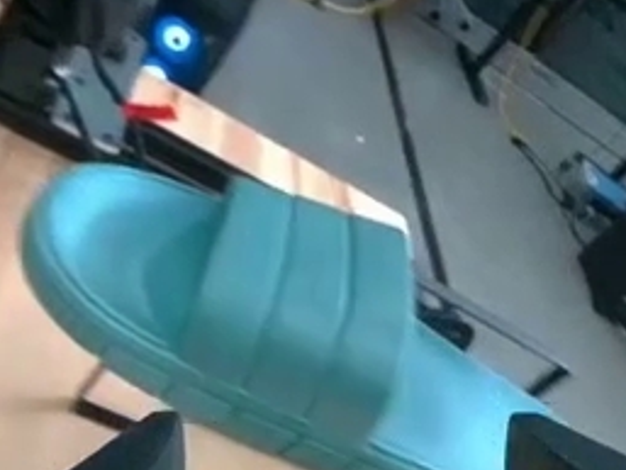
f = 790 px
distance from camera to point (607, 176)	3.91 meters
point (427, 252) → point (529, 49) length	2.36 meters
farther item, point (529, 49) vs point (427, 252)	point (529, 49)
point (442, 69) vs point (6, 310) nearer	point (6, 310)
